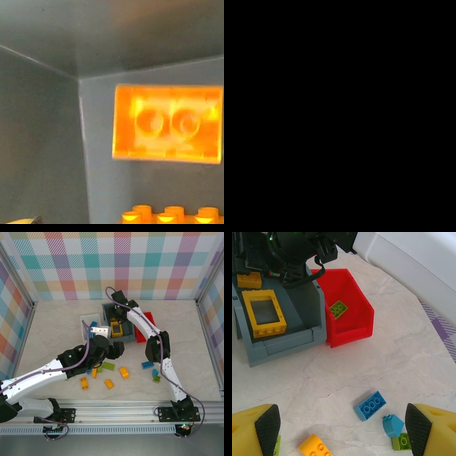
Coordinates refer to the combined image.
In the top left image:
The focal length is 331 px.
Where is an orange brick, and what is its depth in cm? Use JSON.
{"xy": [168, 122], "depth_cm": 14.7}
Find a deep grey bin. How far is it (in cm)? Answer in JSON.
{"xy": [218, 1], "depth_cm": 10.3}
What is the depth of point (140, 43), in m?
0.133
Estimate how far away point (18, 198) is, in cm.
12.1
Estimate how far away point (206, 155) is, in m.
0.142
